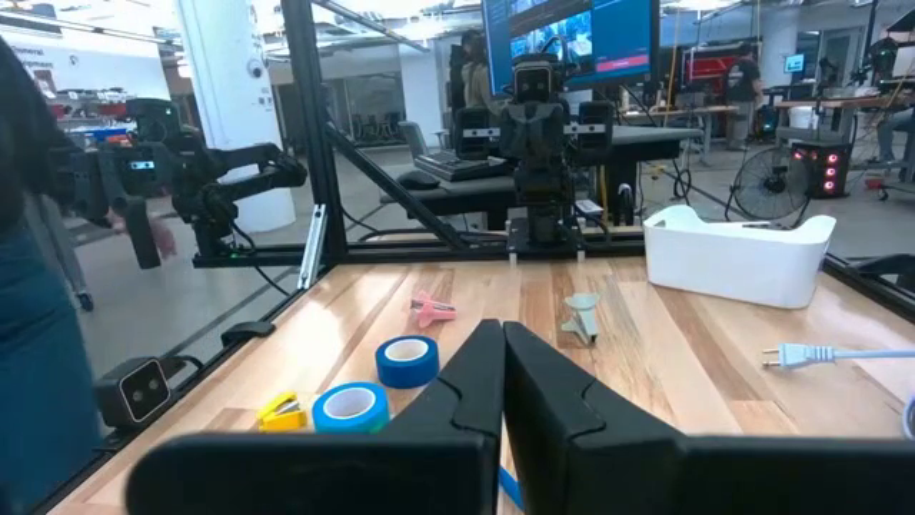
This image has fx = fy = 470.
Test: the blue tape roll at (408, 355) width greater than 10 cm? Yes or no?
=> No
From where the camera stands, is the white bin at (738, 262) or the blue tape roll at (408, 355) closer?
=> That's the blue tape roll.
